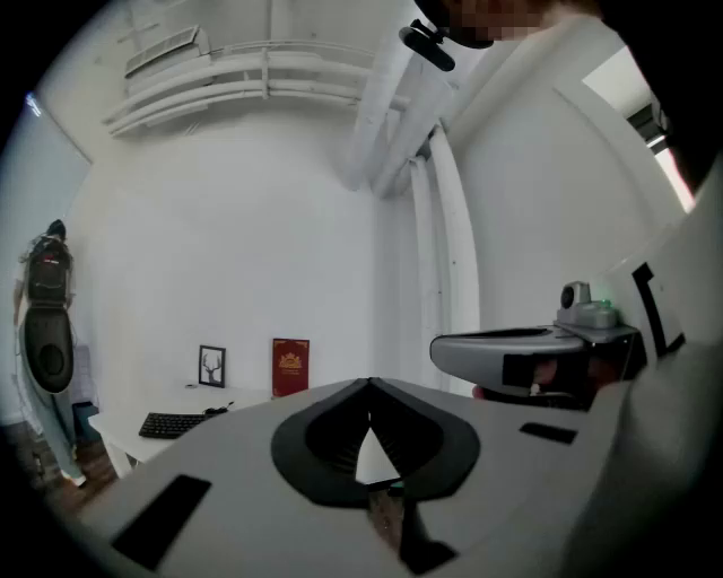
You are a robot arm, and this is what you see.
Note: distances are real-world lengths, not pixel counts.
(1) How far does the spot at pixel column 366, row 157 sit from the spot at pixel column 225, row 367?
Solution: The direct distance between the spot at pixel column 225, row 367 and the spot at pixel column 366, row 157 works out to 1342 millimetres.
(2) Could you estimate how far the spot at pixel column 354, row 180 is from the camera?
Solution: The estimated depth of the spot at pixel column 354, row 180 from the camera is 944 millimetres.
(3) I'm checking: the spot at pixel column 382, row 201 further than 2000 millimetres from the camera? Yes or no?
Solution: no
(4) From where this photo was taken, how far away is the spot at pixel column 366, row 157?
Solution: From the lens, the spot at pixel column 366, row 157 is about 789 millimetres away.
(5) i need the depth for the spot at pixel column 225, row 367
Solution: Seen from the camera, the spot at pixel column 225, row 367 lies at a depth of 695 millimetres.
(6) Check the photo: how much farther is the spot at pixel column 354, row 202 than the spot at pixel column 257, row 303?
Solution: Relative to the camera, the spot at pixel column 354, row 202 is deeper than the spot at pixel column 257, row 303 by 220 millimetres.
(7) Taking 300 millimetres as the threshold, is the spot at pixel column 406, row 139 beyond it from the camera? Yes or no?
Solution: yes
(8) Please determine how far apart the spot at pixel column 406, row 139 and the spot at pixel column 382, row 201 are.
Solution: From the spot at pixel column 406, row 139 to the spot at pixel column 382, row 201 it is 450 millimetres.
